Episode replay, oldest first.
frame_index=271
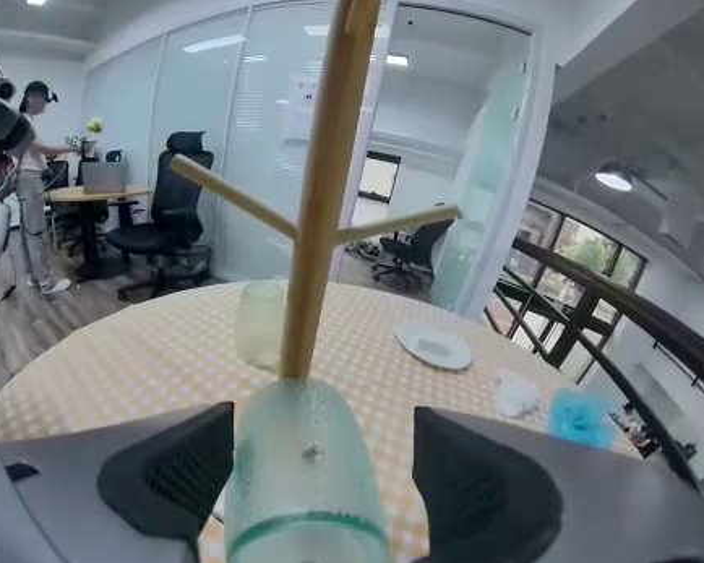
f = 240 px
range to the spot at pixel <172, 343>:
0.29 m
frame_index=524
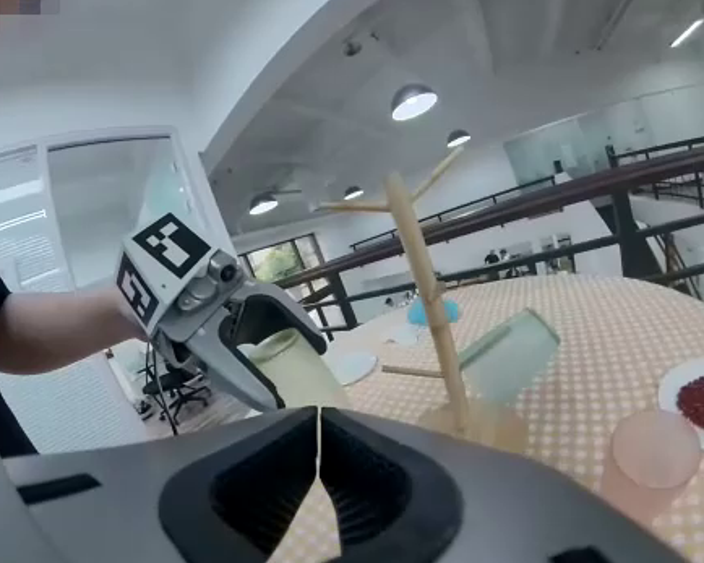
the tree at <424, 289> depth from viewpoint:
0.24 m
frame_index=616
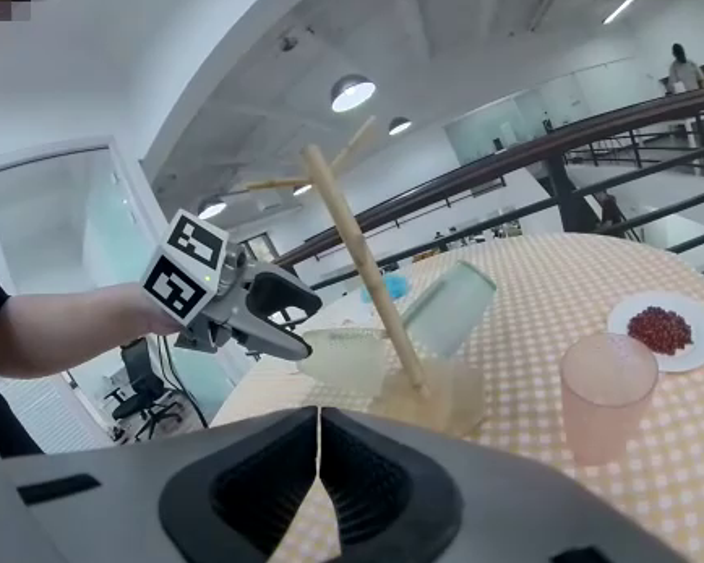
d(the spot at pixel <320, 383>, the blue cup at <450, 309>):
0.31 m
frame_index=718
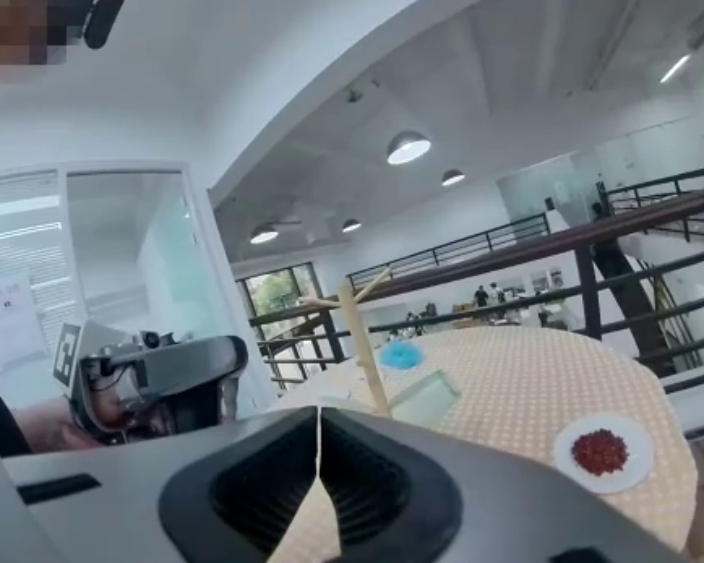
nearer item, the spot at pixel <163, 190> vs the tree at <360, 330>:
the tree at <360, 330>
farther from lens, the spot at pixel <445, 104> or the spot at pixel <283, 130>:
the spot at pixel <445, 104>
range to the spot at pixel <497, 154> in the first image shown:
1.53 m
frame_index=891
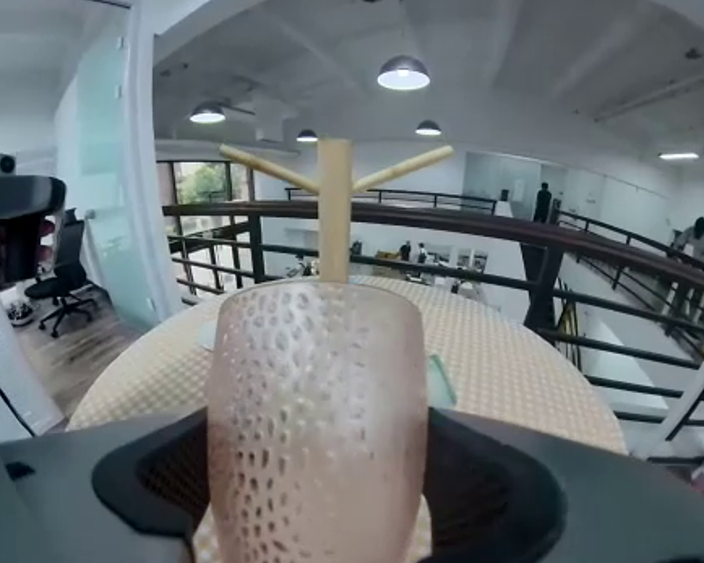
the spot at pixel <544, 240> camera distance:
0.77 m
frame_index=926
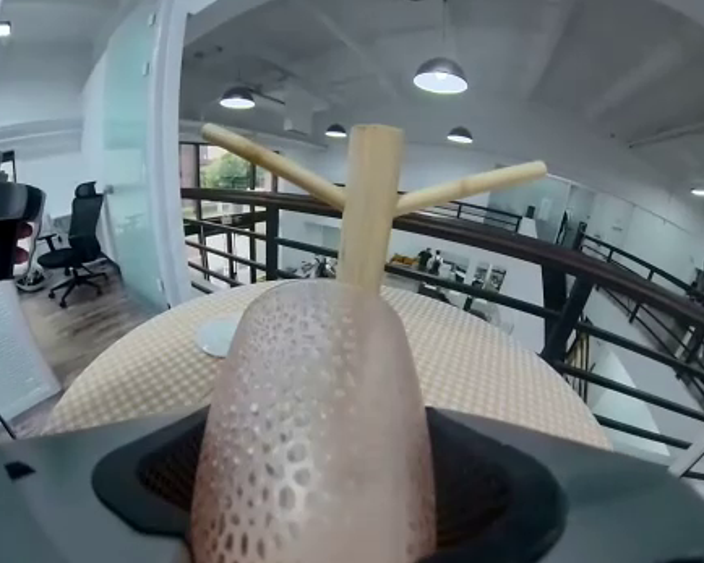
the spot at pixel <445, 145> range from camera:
5.58 m
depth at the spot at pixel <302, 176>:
0.10 m
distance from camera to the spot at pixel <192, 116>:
3.27 m
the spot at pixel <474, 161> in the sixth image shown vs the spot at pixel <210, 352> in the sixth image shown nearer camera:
the spot at pixel <210, 352> in the sixth image shown
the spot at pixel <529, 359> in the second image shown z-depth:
0.22 m
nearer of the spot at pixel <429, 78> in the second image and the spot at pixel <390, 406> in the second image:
the spot at pixel <390, 406> in the second image
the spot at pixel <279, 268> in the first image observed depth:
1.96 m
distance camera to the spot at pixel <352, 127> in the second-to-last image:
5.78 m
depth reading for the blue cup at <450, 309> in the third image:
0.26 m
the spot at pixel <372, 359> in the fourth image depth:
0.36 m
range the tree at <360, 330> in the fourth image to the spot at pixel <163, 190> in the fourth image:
2.23 m
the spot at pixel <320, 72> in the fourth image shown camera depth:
1.08 m
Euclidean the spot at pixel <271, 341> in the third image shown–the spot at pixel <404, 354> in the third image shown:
0.16 m
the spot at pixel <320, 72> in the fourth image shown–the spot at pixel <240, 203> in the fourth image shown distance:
4.33 m
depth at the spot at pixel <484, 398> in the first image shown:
0.35 m
